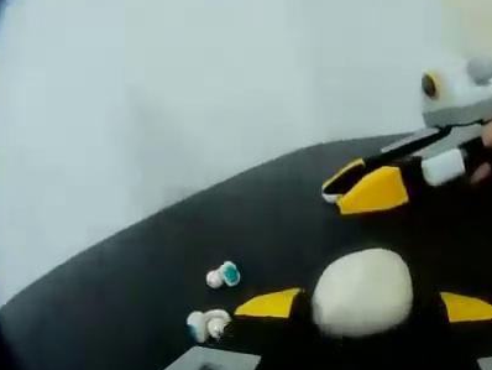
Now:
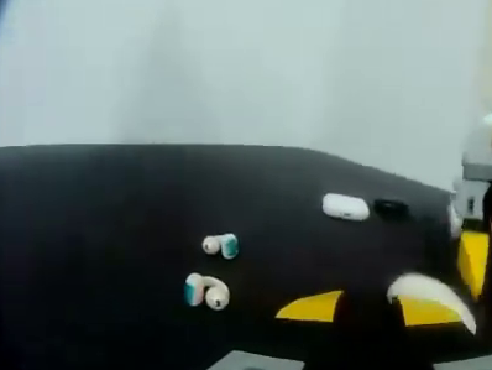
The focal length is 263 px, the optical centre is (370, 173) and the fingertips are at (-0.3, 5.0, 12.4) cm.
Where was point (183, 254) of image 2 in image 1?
[189, 297]
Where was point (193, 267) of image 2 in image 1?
[194, 307]
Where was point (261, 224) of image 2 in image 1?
[262, 240]
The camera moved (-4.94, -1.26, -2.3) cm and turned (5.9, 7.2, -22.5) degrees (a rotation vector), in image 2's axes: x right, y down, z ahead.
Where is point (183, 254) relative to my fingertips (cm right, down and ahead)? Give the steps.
In image 1: (189, 297)
Lens distortion: too large to triangulate
Estimated depth ≈ 14.9 cm
Right of the camera ≈ -13.6 cm
Down from the camera ≈ 5.9 cm
From the fingertips = (right, down, depth) - fingertips = (-13.6, 5.9, 14.9) - (-0.3, 5.0, 12.4) = (-13.3, 0.9, 2.5) cm
Between the fingers? no
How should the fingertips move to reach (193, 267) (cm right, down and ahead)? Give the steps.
In image 1: (194, 307)
Lens distortion: too large to triangulate
Estimated depth ≈ 14.0 cm
Right of the camera ≈ -12.0 cm
Down from the camera ≈ 6.4 cm
From the fingertips = (right, down, depth) - fingertips = (-12.0, 6.4, 14.0) - (-0.3, 5.0, 12.4) = (-11.7, 1.4, 1.6) cm
Between the fingers? no
